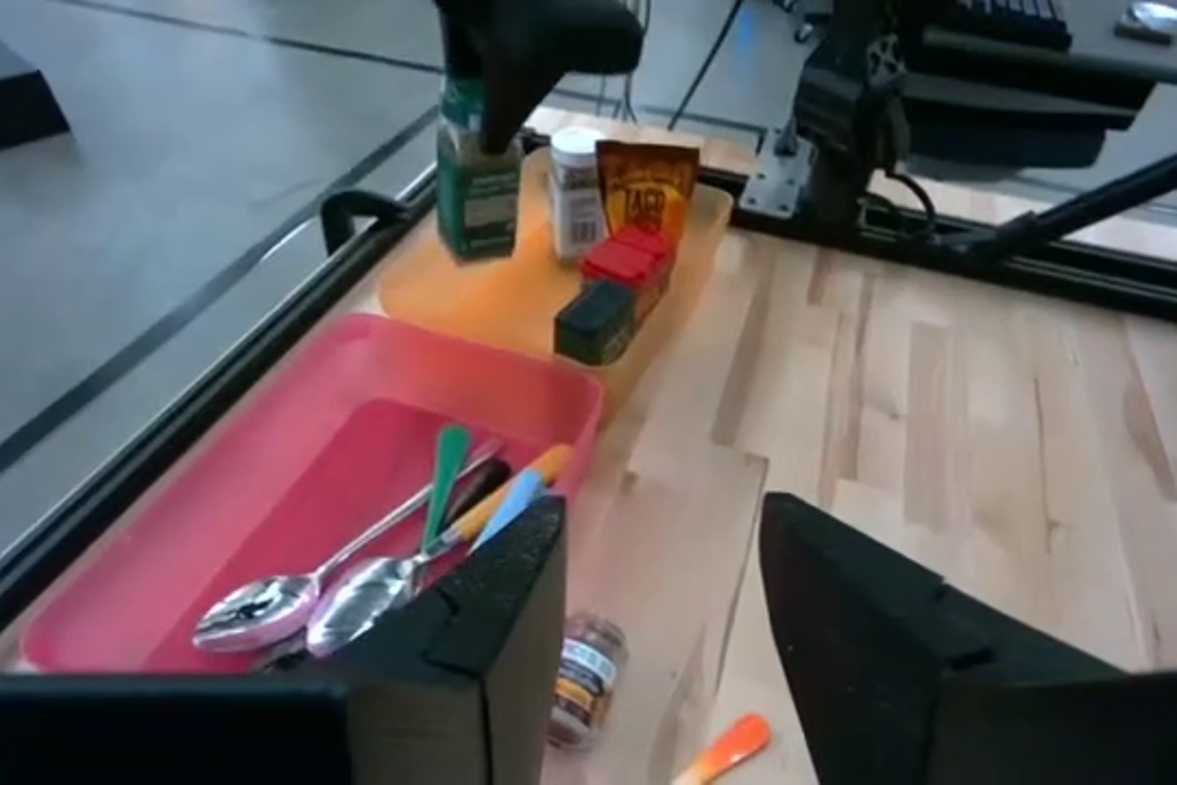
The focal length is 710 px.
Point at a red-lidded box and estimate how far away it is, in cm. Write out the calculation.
Pixel: (631, 260)
Edges: (606, 243), (664, 291)
Size in the image = √((664 - 606)² + (291 - 243)²) = 75 px
True size ≈ 5.4 cm
Depth = focal length · true size / size in the image = 710 · 5.4 / 75 = 51.1 cm
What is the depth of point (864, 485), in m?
0.461
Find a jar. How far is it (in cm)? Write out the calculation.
Pixel: (578, 210)
Edges: (575, 127), (578, 260)
Size in the image = √((578 - 575)² + (260 - 127)²) = 133 px
True size ≈ 10.8 cm
Depth = focal length · true size / size in the image = 710 · 10.8 / 133 = 57.7 cm
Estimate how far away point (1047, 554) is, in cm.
42.8
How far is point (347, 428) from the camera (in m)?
0.477
